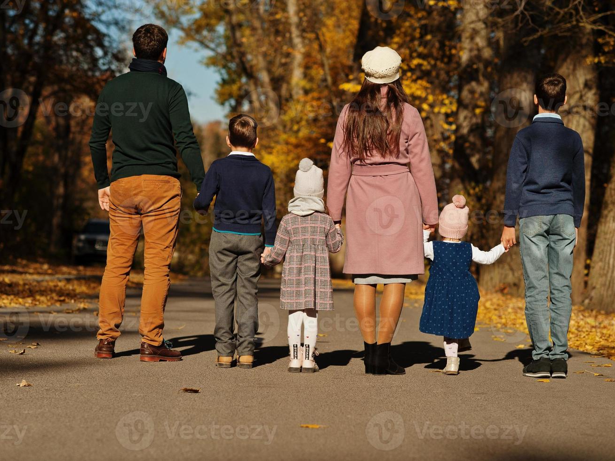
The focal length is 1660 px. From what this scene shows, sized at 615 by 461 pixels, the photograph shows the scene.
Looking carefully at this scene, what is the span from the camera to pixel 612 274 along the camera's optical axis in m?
24.7

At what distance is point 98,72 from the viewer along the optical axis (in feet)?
167

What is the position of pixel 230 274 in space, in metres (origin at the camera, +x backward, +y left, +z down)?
(-13.11, 0.61, 0.35)

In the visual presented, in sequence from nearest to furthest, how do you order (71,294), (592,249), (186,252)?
(71,294)
(592,249)
(186,252)

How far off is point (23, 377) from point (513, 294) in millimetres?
21781

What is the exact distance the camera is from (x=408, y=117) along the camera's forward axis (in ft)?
41.2

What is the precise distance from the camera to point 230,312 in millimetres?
13027

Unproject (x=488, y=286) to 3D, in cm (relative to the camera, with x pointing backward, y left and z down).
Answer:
(-3372, -367, 113)

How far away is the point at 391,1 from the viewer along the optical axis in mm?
44052

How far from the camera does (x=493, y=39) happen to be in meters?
38.7

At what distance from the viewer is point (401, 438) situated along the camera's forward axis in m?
8.38

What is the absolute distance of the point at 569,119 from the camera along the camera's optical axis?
2848 centimetres

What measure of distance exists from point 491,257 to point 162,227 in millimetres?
2620

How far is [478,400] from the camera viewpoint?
10.5 meters

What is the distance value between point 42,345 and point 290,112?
42.6m

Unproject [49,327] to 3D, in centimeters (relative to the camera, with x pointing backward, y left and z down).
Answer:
(-1766, 276, 103)

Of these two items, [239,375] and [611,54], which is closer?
[239,375]

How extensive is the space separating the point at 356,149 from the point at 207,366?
2.03m

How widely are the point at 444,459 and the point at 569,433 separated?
54.6 inches

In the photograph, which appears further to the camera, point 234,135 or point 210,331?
point 210,331

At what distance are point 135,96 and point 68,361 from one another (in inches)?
83.8

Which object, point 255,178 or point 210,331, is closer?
point 255,178

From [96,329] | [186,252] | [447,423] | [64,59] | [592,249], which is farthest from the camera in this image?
[186,252]
